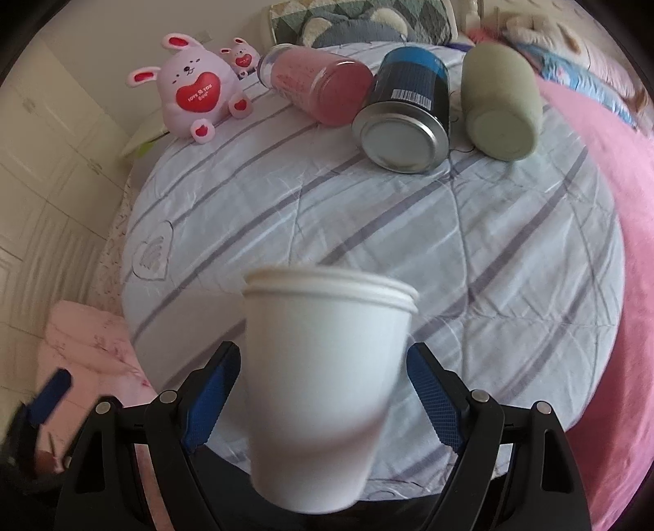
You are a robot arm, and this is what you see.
distance camera to the grey-green cup @ x=503, y=106	10.3cm
distant one of the pink jar @ x=319, y=88, the striped quilt @ x=470, y=253	the pink jar
measured depth of the pink bunny plush @ x=192, y=96	20.7cm
lens-to-spot at x=278, y=147 distance	20.4cm
